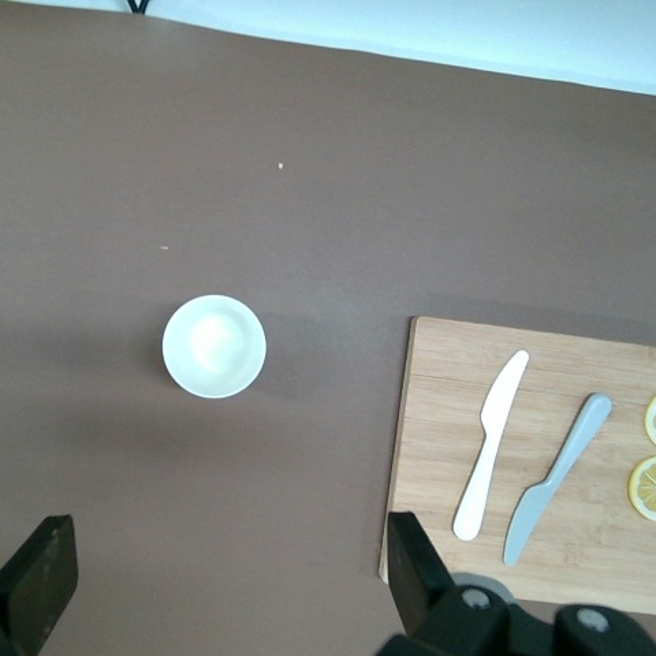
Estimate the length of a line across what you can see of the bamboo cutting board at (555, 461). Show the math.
Physical size ≈ 23.7 cm
Opposite edges: (538, 601), (572, 336)
Size in pixels = √((572 − 538)² + (601 − 336)²) = 267 px
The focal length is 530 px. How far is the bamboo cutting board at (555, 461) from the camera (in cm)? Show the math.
Distance = focal length × physical size ÷ size in pixels = 530 × 23.7 ÷ 267 = 47.0 cm
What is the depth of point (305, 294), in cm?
47.6
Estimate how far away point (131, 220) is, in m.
0.470
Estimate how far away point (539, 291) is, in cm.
48.3
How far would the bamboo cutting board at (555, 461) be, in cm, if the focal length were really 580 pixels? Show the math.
Distance = focal length × physical size ÷ size in pixels = 580 × 23.7 ÷ 267 = 51.5 cm
